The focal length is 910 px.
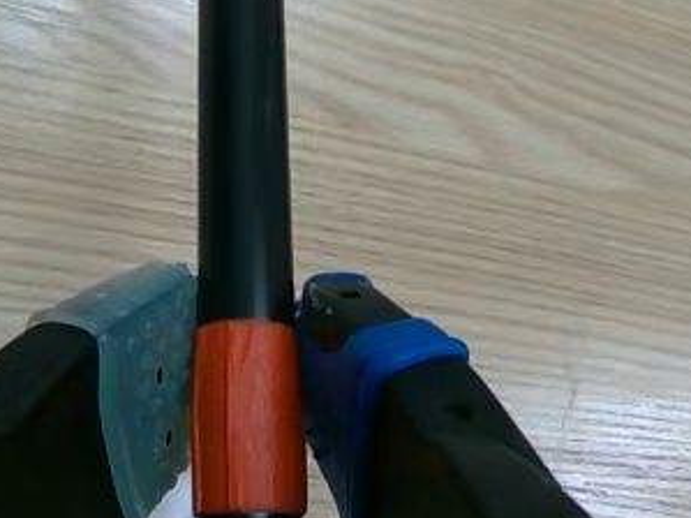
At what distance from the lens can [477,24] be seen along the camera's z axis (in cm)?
26.7

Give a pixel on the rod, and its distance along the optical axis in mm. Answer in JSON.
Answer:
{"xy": [243, 72], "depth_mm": 120}

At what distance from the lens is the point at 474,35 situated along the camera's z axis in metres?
0.267

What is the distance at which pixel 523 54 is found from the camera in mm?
273

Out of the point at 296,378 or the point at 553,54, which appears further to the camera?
the point at 553,54

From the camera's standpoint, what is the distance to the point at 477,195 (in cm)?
26.8

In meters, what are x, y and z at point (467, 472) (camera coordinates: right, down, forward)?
(0.010, 0.018, 0.076)

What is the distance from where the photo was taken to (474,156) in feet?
0.877

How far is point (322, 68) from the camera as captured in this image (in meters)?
0.250

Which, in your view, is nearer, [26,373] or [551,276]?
[26,373]

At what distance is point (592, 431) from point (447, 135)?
0.338ft

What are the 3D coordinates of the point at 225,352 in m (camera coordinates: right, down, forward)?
(-0.015, 0.011, 0.109)

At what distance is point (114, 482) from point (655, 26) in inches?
9.78

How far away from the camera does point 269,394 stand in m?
0.109

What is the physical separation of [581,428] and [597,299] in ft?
0.133

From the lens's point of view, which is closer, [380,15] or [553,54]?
[380,15]

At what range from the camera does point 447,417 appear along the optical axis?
0.281 feet
